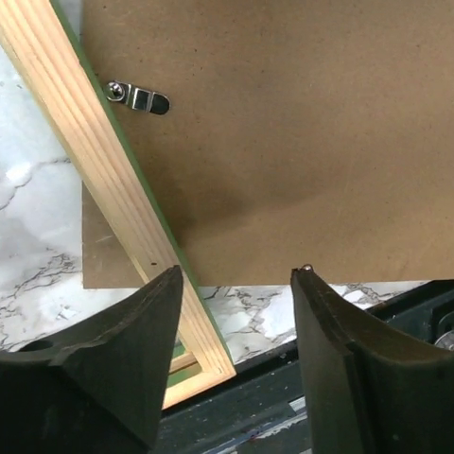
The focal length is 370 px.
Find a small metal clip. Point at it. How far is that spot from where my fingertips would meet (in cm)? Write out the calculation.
Where the fingertips would meet: pixel (240, 278), depth ≈ 14.9 cm
Small metal clip: pixel (136, 98), depth ≈ 13.5 cm
Forward = object depth − fingertip depth = 13.5 − 14.9 = -1.4 cm
Right of the fingertips ≈ -3.7 cm
Down from the fingertips ≈ -6.7 cm
Distance = √(forward² + right² + down²) = √((-1.4)² + (-3.7)² + (-6.7)²) = 7.8 cm
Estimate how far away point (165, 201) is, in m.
0.161
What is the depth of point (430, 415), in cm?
4.4
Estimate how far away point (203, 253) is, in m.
0.181
